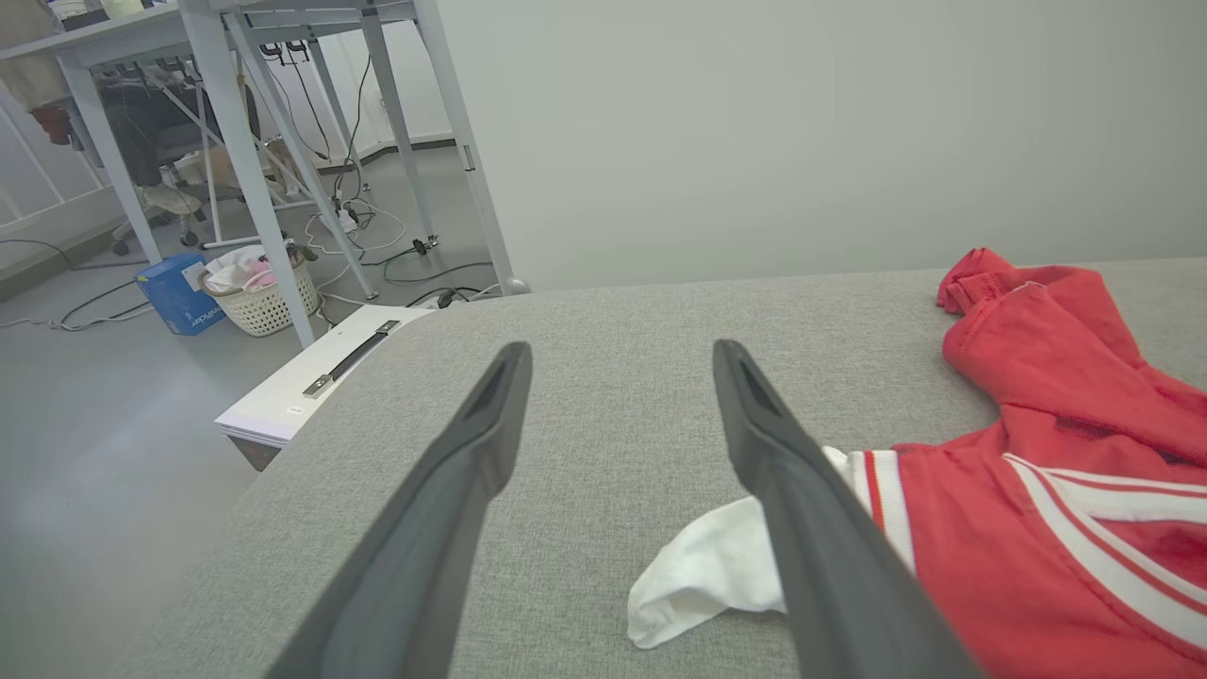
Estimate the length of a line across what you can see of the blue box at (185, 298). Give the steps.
Real span ≈ 22.4 cm
Edges: (164, 259), (202, 329)
Span in the image = √((202 − 164)² + (329 − 259)²) = 80 px
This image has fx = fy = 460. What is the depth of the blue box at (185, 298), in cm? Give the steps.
Distance = focal length × real span / span in the image = 460 × 22.4 / 80 = 128.8 cm
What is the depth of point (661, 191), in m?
0.614
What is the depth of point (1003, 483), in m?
0.175
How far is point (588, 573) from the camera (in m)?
0.215
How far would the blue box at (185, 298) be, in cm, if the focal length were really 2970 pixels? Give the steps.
Distance = focal length × real span / span in the image = 2970 × 22.4 / 80 = 831.6 cm
